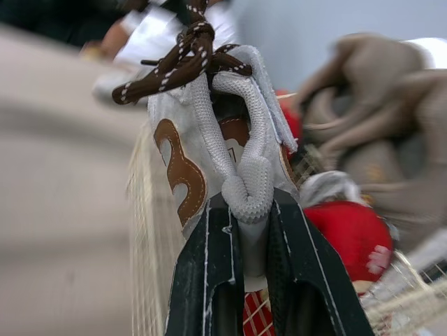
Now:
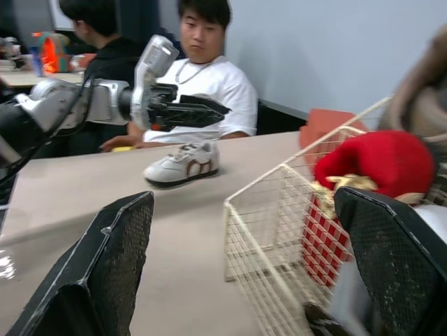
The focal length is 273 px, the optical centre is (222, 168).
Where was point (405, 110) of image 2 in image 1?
[306, 100]
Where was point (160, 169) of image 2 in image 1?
[111, 85]
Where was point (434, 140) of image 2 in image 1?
[310, 128]
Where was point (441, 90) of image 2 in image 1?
[337, 94]
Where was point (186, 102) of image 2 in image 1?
moved
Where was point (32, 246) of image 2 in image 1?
out of view
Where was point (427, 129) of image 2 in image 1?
[312, 119]
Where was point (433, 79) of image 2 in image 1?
[335, 83]
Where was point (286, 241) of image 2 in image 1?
hidden
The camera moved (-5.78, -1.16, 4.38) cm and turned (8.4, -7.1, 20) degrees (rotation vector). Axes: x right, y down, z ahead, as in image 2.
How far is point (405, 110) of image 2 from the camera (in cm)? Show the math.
In image 1: (306, 100)
Lens distortion: small
Without the rotation = (306, 100) rotated by (-8.4, 7.1, -20) degrees = (318, 108)
Shift in x = 318 - 405 = -87 px
Pixels from centre = 318 - 222 = 96 px
Depth = (focal length * move right - pixels from centre * move ahead) / shift = (273 * (-5.78) - 96 * 4.38) / (-87) = (-1577.94 - 420.48) / (-87) = -1998.42 / (-87) = 23.0 cm
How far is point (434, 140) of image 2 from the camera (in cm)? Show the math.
In image 1: (310, 128)
Lens distortion: too large to triangulate
Depth ≈ 19.8 cm
